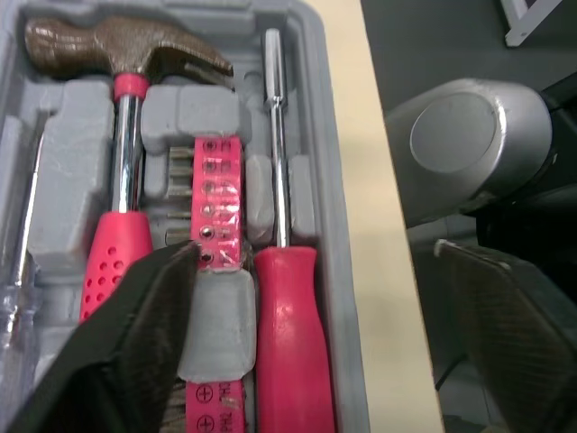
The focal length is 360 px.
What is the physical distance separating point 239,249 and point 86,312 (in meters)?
0.047

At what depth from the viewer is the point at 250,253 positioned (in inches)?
4.62

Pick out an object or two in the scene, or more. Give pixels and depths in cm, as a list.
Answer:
- red-handled screwdriver (280,271): 11.0 cm
- hammer (126,153): 11.9 cm

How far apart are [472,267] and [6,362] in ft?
0.419

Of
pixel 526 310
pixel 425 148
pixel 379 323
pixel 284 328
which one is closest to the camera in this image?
pixel 526 310

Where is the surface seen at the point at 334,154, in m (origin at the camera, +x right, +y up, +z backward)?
(0.015, 0.022, -0.126)

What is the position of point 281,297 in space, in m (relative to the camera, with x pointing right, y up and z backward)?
(-0.003, -0.024, -0.107)

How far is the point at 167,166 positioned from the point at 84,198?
0.092 ft

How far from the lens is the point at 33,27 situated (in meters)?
0.124

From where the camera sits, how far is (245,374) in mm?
106

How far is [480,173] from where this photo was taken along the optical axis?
8.88 inches

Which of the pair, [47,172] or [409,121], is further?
[409,121]

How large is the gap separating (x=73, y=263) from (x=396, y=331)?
10.9 cm

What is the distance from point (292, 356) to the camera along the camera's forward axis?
10.1 centimetres

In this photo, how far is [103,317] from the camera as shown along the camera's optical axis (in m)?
0.062

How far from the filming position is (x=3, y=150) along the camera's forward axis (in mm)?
111

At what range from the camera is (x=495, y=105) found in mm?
218

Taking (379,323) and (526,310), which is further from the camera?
(379,323)
